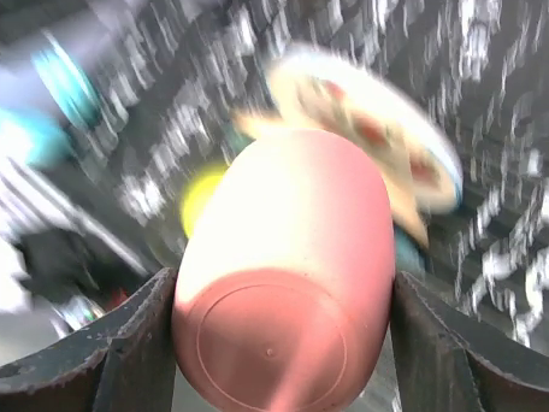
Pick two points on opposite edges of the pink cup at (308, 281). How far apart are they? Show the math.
True size ≈ 5.8 cm
Edges: (180, 264), (390, 293)
Apparent size = sqrt((390 - 180)^2 + (293 - 264)^2) = 212 px
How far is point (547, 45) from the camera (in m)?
0.495
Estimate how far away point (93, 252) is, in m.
0.661
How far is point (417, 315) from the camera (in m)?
0.111
